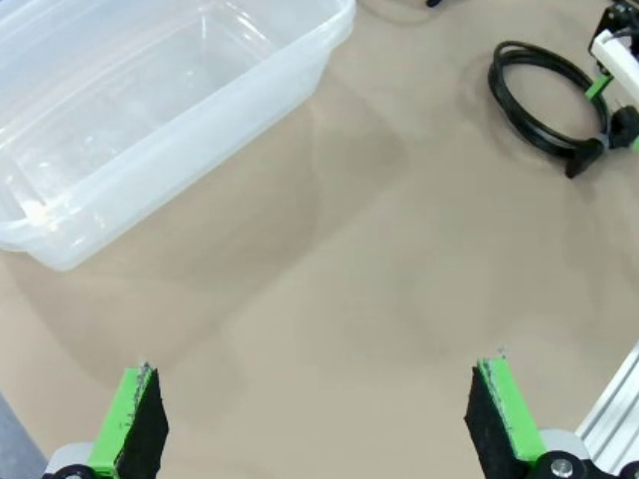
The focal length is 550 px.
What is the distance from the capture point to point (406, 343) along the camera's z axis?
16.60 inches

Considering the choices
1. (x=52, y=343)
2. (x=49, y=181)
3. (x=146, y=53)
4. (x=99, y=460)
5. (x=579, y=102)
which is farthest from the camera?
(x=579, y=102)

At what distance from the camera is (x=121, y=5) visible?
1.521 feet

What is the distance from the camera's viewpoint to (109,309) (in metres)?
0.401

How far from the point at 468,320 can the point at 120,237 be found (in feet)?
0.957

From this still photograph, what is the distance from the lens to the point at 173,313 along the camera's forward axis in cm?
40.7

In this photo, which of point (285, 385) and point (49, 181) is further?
point (49, 181)

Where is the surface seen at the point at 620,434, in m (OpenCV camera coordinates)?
(0.362, 0.228, 0.561)

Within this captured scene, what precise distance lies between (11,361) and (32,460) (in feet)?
3.187

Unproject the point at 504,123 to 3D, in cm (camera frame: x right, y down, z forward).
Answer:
(18.7, -11.9, 52.8)

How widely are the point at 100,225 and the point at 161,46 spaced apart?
0.215m

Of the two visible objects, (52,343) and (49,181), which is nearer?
(52,343)

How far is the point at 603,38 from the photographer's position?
337 millimetres

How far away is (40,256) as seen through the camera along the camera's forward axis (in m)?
0.353

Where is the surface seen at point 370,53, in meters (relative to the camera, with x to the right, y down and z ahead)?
(0.052, -0.191, 0.541)

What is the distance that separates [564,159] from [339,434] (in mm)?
353

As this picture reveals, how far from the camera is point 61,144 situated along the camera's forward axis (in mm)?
441

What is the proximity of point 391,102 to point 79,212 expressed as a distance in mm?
315

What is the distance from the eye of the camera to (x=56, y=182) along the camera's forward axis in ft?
1.401

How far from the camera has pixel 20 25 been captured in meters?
0.393

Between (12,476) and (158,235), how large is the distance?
1.063 m

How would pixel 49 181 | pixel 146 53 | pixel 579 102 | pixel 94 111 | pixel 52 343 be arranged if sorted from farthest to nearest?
pixel 579 102 > pixel 146 53 > pixel 94 111 > pixel 49 181 > pixel 52 343

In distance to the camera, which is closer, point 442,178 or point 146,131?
point 146,131
